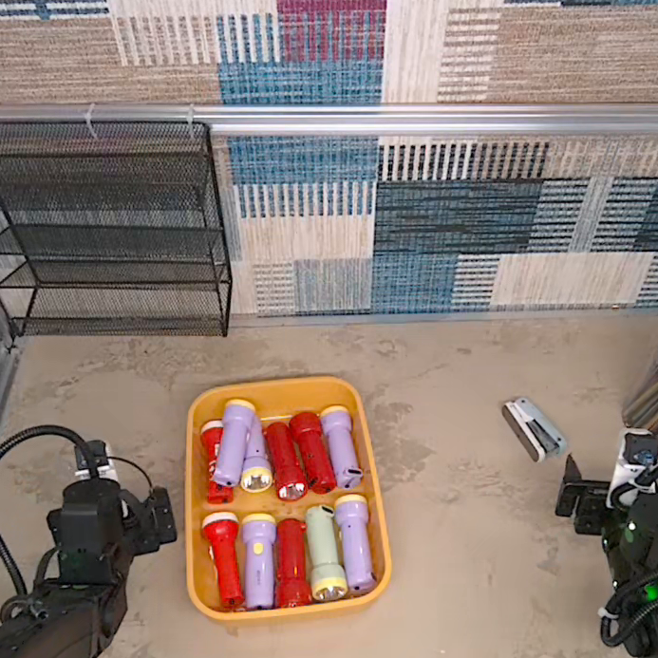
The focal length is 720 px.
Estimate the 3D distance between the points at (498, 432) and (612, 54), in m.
0.529
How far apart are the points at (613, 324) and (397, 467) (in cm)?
50.1
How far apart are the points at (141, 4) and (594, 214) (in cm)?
71.4
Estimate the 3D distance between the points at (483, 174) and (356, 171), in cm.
18.9
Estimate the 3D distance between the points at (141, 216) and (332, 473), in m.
0.494
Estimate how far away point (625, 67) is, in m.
0.929
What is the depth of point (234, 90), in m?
0.943
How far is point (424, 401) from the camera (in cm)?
112.5
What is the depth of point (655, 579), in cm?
71.5
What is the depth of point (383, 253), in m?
1.173
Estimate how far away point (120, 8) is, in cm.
85.2
